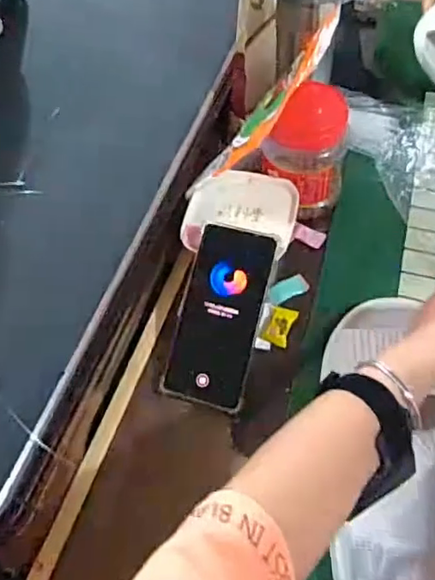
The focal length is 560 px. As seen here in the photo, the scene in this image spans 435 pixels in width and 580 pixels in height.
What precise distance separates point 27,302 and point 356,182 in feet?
1.25

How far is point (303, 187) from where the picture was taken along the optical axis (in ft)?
1.94

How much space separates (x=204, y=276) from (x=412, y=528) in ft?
0.88

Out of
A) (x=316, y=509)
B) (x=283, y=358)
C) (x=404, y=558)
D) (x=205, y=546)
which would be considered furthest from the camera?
(x=283, y=358)

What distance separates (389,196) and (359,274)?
105 mm

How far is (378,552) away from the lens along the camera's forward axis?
0.45m

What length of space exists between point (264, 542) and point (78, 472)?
255 mm

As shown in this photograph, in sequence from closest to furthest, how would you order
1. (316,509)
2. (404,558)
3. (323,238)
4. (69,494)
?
(316,509) < (404,558) < (69,494) < (323,238)

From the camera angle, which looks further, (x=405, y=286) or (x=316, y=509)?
(x=405, y=286)

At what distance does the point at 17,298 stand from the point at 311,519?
32.6cm

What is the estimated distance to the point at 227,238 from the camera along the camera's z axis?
1.729 ft

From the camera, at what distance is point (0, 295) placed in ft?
1.70

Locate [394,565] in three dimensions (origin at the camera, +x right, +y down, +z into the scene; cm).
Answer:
(13.3, 20.2, 44.1)

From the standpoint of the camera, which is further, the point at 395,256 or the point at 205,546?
the point at 395,256

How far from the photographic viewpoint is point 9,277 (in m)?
0.53

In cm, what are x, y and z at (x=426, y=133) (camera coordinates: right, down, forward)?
(25.9, -19.4, 65.7)

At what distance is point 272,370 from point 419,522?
0.18 meters

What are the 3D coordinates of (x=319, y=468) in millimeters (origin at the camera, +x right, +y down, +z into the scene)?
(64, 108, 359)

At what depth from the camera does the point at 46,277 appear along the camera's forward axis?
0.54m

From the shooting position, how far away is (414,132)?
66.2 cm

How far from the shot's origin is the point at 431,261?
23.76 inches

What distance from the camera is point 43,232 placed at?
1.798ft

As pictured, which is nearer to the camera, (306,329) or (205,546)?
(205,546)
